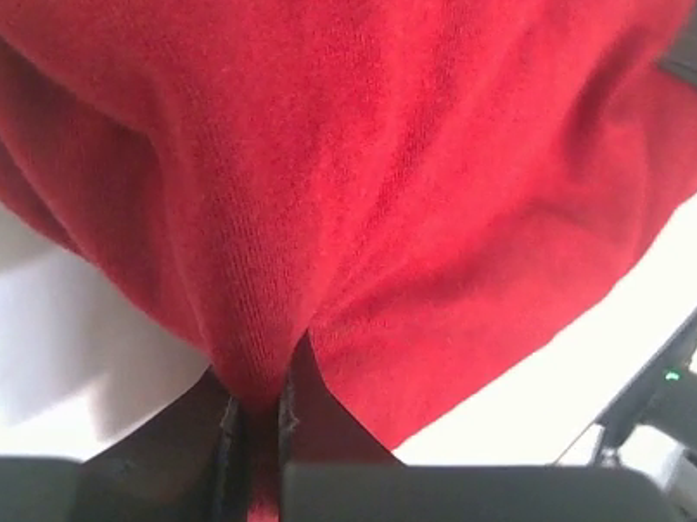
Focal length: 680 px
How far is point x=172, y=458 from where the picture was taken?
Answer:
7.7 centimeters
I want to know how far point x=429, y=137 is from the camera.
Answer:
16.8 centimeters
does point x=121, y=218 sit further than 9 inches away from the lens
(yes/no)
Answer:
No
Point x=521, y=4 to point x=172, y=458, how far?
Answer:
14.9 centimeters
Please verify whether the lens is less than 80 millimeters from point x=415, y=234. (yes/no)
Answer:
No
